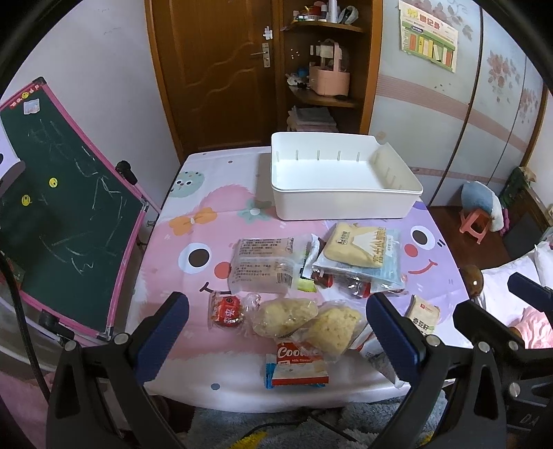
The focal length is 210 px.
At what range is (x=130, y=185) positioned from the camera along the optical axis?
24.07 inches

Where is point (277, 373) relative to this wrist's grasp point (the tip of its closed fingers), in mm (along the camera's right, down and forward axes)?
(3, 135, 88)

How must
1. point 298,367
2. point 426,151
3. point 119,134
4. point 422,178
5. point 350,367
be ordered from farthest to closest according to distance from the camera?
1. point 422,178
2. point 426,151
3. point 119,134
4. point 350,367
5. point 298,367

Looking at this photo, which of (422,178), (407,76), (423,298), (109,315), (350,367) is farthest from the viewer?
(422,178)

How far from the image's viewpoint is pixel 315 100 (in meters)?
0.88

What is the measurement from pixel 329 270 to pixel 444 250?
0.29 meters

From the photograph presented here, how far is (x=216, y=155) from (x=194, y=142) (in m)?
1.18

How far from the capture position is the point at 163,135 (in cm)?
133.2

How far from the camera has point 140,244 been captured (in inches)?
35.66

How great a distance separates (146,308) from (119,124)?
1.05m

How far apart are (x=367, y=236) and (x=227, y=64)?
1.48 m

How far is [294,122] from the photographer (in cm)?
120.6

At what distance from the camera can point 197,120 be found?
140.9cm

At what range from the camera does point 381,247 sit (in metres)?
0.30

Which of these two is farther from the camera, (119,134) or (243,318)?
(119,134)

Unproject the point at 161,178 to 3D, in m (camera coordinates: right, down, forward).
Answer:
(-0.830, -0.410, 1.355)

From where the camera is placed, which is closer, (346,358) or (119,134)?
(346,358)

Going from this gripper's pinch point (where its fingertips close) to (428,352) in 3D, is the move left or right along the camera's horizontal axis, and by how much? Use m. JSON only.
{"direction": "right", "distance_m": 0.059}

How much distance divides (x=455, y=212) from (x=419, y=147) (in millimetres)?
870

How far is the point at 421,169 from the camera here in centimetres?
111.0

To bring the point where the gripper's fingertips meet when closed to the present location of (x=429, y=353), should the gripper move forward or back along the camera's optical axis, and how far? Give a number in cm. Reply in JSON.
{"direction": "back", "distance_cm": 7.6}

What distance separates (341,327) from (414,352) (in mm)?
213

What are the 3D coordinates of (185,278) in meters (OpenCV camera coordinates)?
(-0.161, 0.080, 0.350)

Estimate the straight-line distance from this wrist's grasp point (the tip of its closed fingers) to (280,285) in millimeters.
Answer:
175

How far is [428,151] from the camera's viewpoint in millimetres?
1000

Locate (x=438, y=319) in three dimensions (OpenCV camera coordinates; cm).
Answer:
(28.8, 15.1, 27.1)

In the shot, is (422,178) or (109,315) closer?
(109,315)
